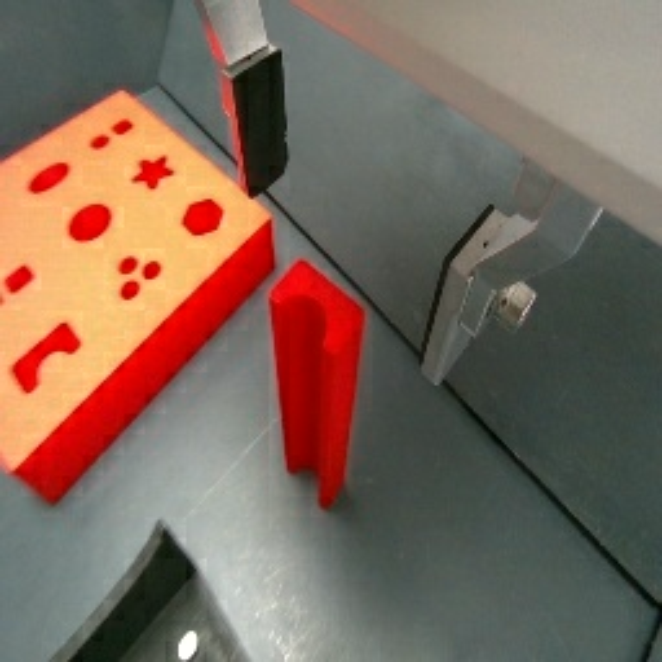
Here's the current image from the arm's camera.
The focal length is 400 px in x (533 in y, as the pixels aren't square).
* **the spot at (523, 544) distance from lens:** 278 millimetres
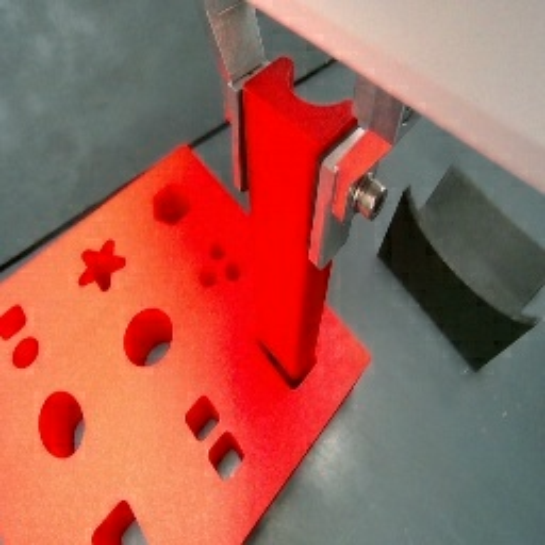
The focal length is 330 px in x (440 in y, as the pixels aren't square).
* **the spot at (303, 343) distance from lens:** 204 millimetres
